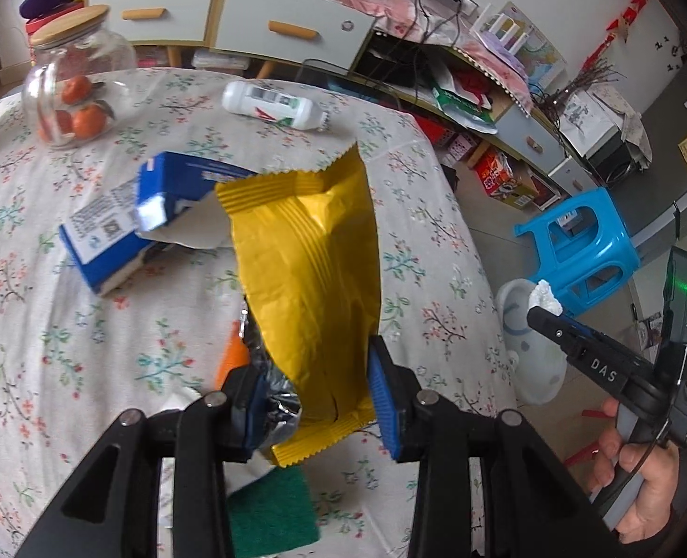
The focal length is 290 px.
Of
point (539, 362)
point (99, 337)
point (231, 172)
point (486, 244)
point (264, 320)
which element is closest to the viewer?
point (264, 320)

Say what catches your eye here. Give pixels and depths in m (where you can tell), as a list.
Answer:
- glass jar [71, 79]
- torn blue-and-white carton [142, 220]: 0.149 m
- white plastic bottle [274, 105]: 0.254 m

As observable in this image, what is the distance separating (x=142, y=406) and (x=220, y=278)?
0.108 meters

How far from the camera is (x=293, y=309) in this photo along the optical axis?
0.088m

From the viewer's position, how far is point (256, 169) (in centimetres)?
24.7

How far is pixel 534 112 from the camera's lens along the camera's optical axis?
765mm

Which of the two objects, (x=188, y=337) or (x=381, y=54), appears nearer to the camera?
(x=188, y=337)

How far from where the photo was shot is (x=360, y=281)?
10.9 cm

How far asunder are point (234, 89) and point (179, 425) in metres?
0.298

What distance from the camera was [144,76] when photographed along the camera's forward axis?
9.01 inches

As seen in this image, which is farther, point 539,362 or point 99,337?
point 539,362

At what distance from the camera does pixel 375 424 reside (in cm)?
19.7

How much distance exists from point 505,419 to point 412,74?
881 millimetres

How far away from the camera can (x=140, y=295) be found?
0.165 metres

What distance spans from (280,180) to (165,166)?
0.133 metres

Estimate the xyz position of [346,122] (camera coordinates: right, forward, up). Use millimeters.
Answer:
(7, 333, 198)

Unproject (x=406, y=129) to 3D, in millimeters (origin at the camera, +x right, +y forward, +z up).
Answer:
(97, 382, 219)

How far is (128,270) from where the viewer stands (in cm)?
15.7
